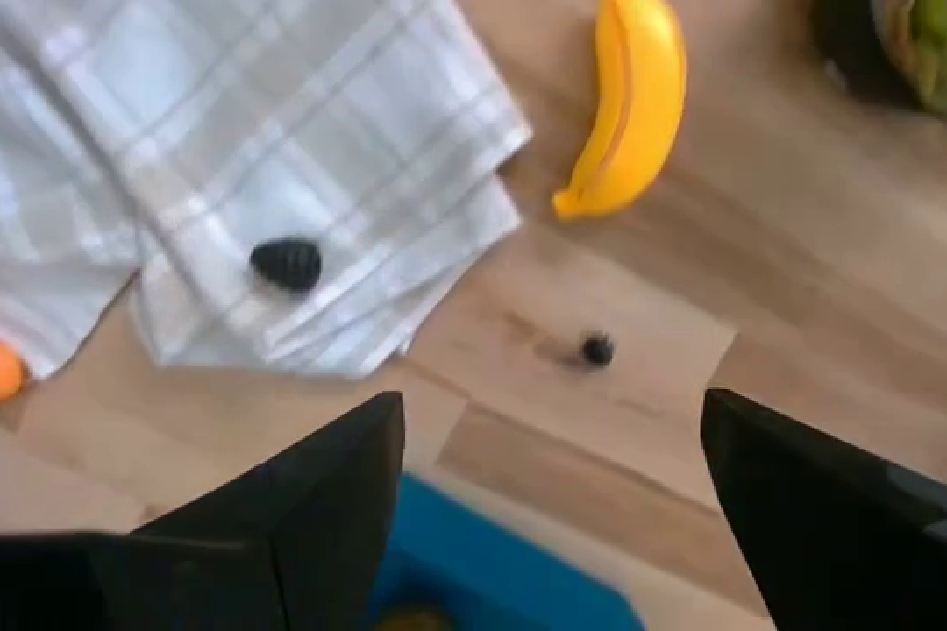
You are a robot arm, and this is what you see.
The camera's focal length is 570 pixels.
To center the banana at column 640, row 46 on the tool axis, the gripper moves 42 mm to the right and 77 mm up.
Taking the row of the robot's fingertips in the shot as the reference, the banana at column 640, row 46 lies above it.
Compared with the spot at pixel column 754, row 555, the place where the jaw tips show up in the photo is higher.
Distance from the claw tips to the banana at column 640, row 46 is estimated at 175 mm.
